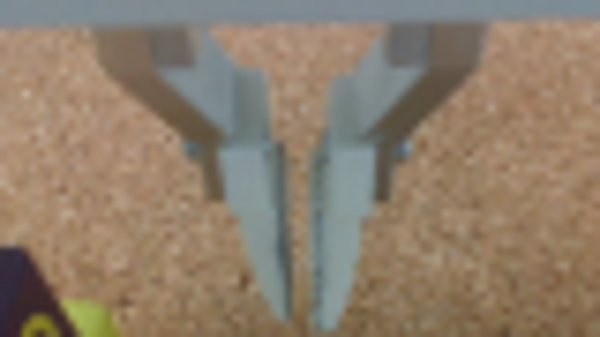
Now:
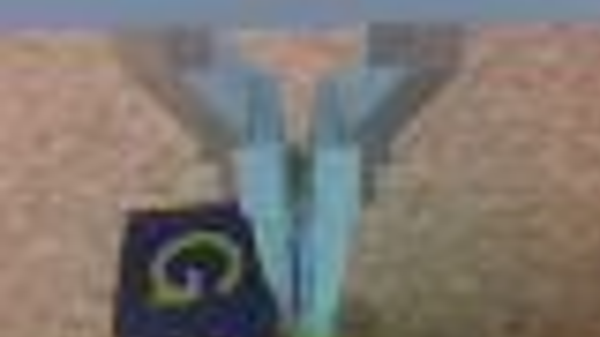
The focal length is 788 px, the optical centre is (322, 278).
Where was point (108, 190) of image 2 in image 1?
out of view
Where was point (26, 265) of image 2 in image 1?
out of view
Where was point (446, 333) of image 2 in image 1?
out of view
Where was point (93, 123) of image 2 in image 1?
out of view
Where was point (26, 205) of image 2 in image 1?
out of view
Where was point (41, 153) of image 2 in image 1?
out of view
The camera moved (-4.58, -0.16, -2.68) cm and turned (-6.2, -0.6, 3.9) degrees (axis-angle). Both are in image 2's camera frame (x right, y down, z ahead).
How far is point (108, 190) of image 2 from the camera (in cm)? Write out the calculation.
Match in image 1: out of view, so can't triangulate
Depth by eye ≈ 27.9 cm
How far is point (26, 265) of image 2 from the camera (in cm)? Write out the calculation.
Match in image 1: out of view, so can't triangulate
Depth by eye ≈ 26.6 cm
